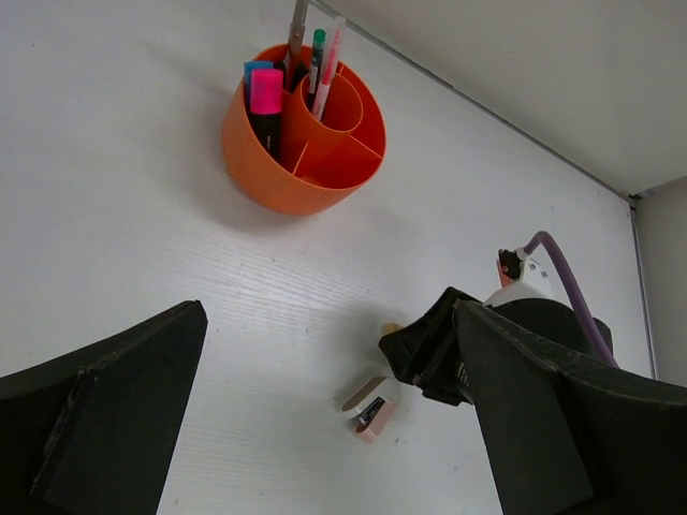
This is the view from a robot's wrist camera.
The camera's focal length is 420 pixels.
In this image, how far are the gripper's fingertips from the pink eraser @ [265, 81] in centimetres? Number only.
24.8

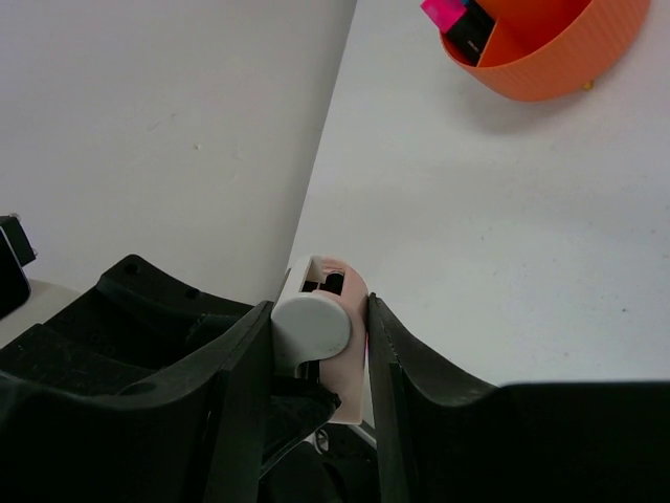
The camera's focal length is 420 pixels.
In this image, how far are the gripper's fingertips from the smooth pink block eraser in centimetres? Number only.
31.9

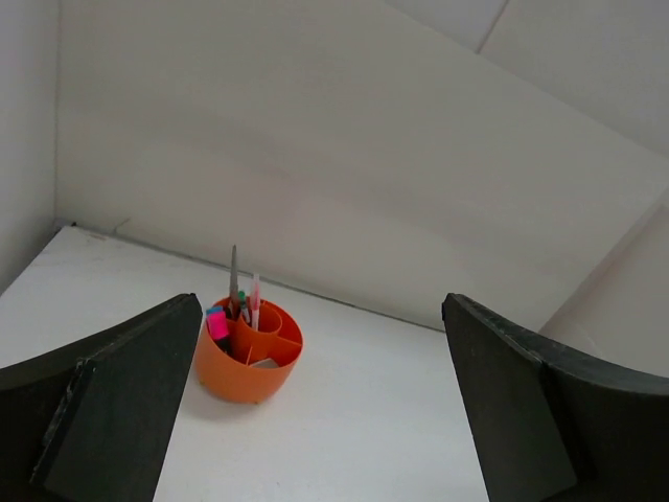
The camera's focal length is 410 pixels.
In this image, how far are the gripper's fingertips from the pink eraser in centimetres? Number only.
44.1

